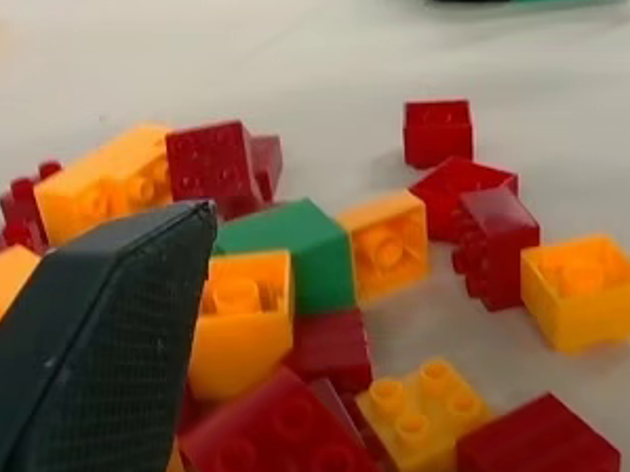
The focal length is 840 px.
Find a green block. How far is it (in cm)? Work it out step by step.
Location: (298, 226)
Opposite edges: (249, 216), (354, 294)
Apparent size = √((354 − 249)² + (294 − 216)²) = 131 px
Real size ≈ 4.3 cm
Depth = focal length × real size / apparent size = 840 × 4.3 / 131 = 27.6 cm
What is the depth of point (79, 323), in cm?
6.6
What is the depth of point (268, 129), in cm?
42.3
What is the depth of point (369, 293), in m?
0.289
